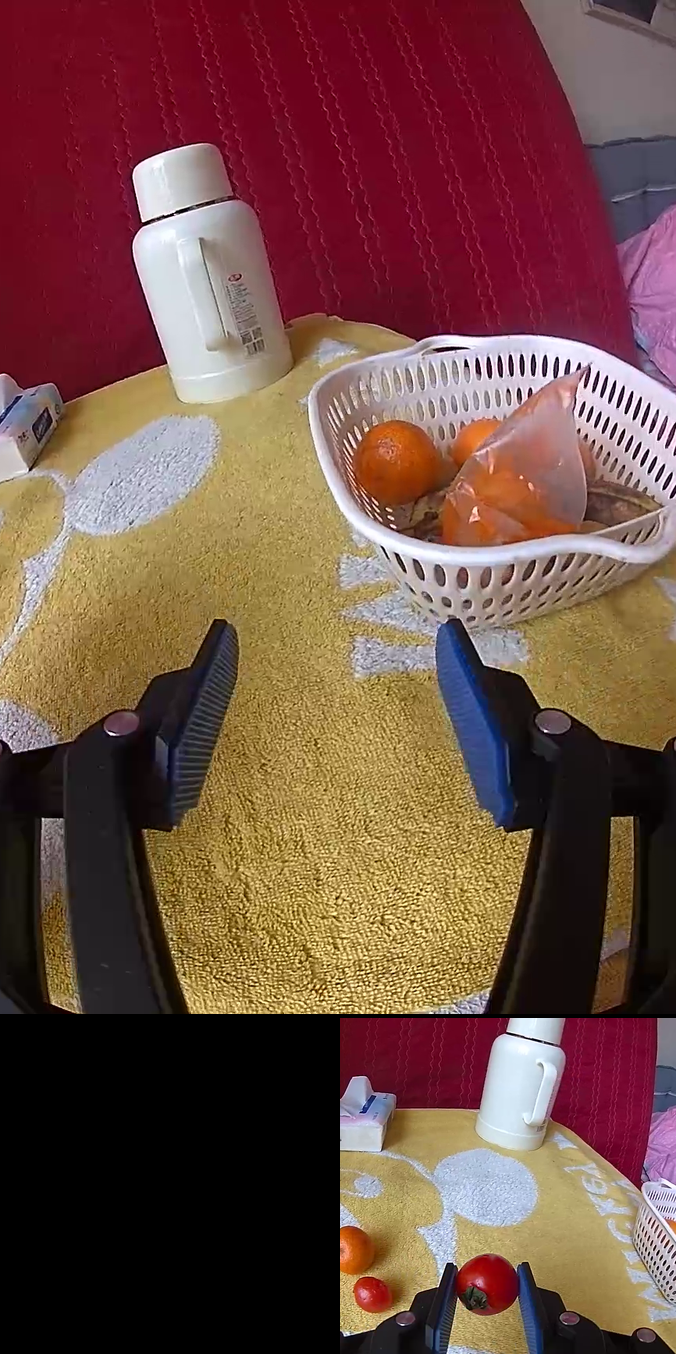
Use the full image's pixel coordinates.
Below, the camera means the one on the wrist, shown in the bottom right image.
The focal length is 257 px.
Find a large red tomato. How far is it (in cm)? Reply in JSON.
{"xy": [487, 1284], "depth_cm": 10.6}
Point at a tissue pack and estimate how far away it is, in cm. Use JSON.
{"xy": [361, 1122], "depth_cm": 30.8}
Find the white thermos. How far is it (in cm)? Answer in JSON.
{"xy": [523, 1076], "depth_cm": 33.9}
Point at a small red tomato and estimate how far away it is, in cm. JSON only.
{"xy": [372, 1294], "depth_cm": 16.4}
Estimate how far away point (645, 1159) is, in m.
1.157
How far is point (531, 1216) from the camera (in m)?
0.292
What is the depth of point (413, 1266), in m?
0.213
